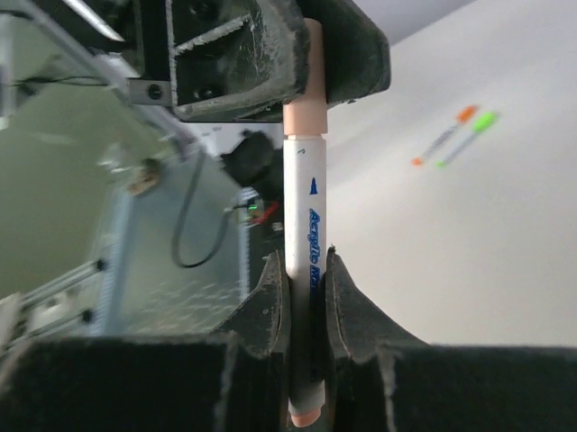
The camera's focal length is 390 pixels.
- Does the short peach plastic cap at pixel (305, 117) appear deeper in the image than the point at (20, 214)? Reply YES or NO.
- NO
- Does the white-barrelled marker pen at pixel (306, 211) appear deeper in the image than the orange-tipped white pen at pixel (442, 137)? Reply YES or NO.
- NO
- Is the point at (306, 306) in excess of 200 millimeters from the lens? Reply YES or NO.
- NO
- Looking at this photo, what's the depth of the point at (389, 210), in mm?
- That's 559 millimeters.
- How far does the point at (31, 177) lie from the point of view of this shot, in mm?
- The camera is 1392 millimeters from the point at (31, 177).
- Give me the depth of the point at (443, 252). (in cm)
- Roughly 48.0 centimeters.
